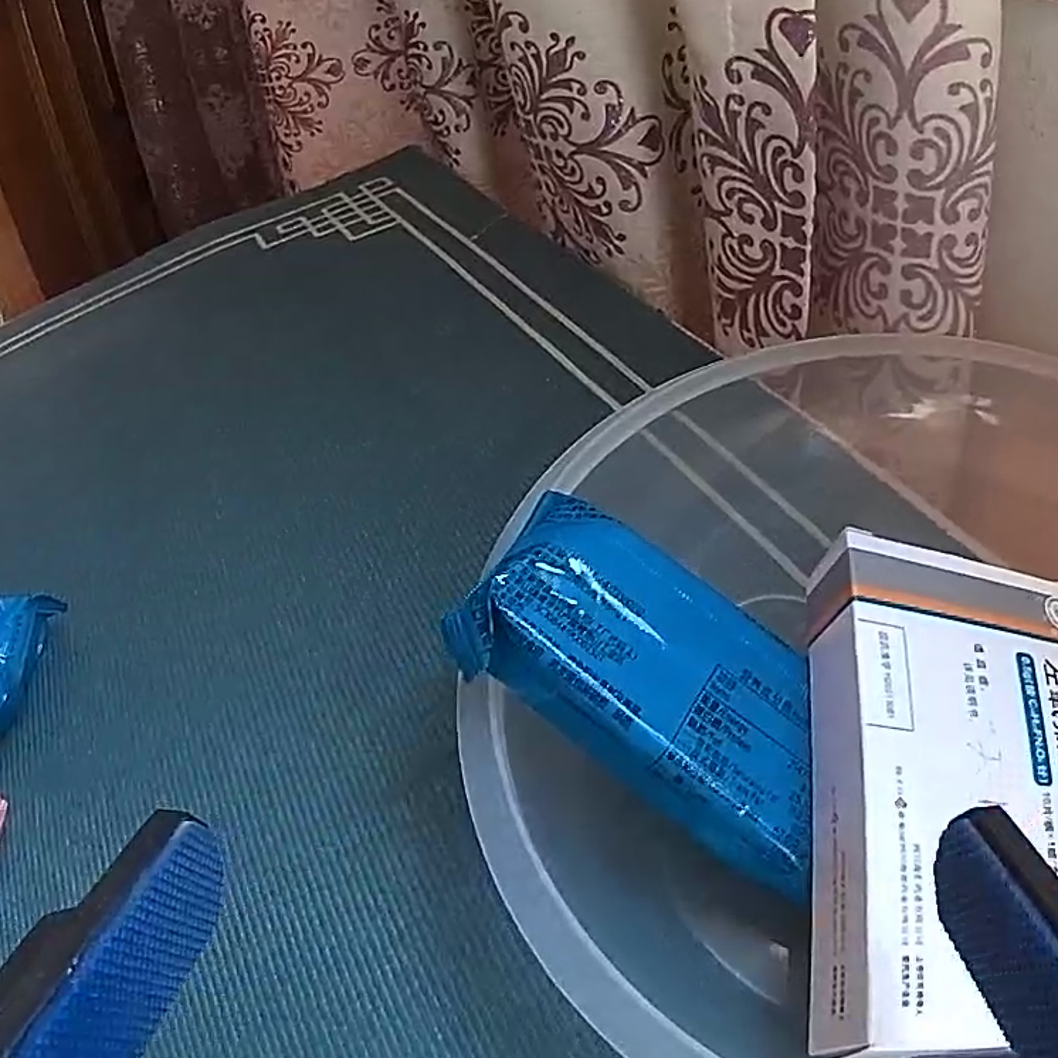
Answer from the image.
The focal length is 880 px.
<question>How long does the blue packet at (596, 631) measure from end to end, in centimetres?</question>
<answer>about 7.4 cm</answer>
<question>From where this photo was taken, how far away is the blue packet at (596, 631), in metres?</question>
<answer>about 0.162 m</answer>
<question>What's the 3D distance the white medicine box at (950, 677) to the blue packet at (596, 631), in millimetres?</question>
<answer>about 69 mm</answer>
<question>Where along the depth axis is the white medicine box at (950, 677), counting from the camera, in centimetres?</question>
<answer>about 15.7 cm</answer>
